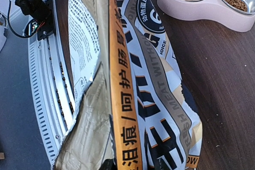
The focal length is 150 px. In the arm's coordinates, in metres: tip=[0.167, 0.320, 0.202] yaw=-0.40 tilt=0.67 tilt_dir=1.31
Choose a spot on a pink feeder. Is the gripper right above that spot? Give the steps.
Pink feeder: pixel (207, 5)
Where the gripper would land: (134, 165)
Error right in the picture ~ 0.172 m
Error up in the picture ~ 0.297 m
Picture right, in the arm's axes = (cos(yaw), sin(yaw)) = (cos(-0.40), sin(-0.40)) = (0.921, -0.389)
Picture up, in the arm's axes = (-sin(yaw), cos(yaw)) = (0.389, 0.921)
Move = error right * picture right + error up * picture up = 0.172 * (0.921, -0.389) + 0.297 * (0.389, 0.921) = (0.274, 0.207) m
New position = tip + move = (0.167, 0.320) + (0.274, 0.207) = (0.441, 0.527) m
Distance to move = sqrt(0.274**2 + 0.207**2) = 0.343 m
Lined up (within 0.02 m)? 0.343 >= 0.02, so no
